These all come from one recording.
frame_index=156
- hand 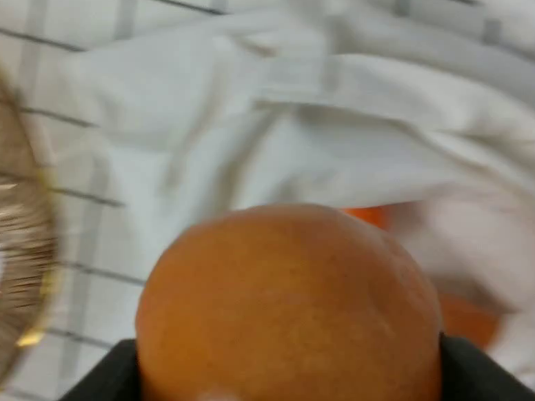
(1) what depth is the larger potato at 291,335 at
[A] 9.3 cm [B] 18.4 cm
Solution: A
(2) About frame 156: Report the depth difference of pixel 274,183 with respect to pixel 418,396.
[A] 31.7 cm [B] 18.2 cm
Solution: B
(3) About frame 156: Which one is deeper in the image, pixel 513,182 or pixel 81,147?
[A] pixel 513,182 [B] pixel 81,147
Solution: B
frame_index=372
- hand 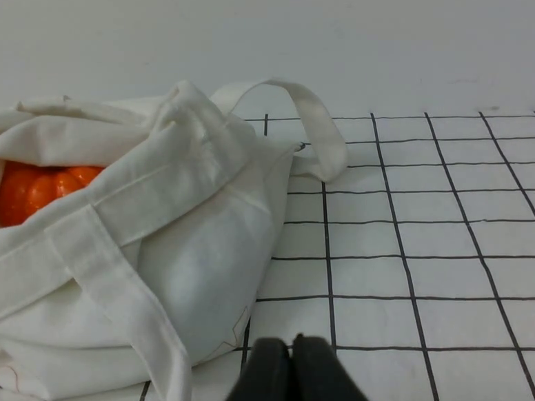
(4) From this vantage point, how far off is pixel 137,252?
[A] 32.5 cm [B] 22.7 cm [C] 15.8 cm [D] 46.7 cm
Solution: A
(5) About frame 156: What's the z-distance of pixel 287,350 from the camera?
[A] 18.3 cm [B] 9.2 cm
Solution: B
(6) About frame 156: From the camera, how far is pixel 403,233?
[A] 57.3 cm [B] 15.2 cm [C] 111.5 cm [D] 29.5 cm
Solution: D
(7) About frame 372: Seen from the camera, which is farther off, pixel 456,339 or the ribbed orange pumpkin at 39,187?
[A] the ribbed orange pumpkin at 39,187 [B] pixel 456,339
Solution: A
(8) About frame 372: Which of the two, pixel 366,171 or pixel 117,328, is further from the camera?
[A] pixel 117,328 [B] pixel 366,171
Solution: B
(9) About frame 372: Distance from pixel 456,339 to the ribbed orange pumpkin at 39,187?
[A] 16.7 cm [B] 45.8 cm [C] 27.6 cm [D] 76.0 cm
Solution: C
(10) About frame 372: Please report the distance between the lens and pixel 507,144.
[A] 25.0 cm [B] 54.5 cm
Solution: B
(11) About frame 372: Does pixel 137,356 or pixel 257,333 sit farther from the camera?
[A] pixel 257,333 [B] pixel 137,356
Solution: A
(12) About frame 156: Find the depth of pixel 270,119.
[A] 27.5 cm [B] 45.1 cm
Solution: A
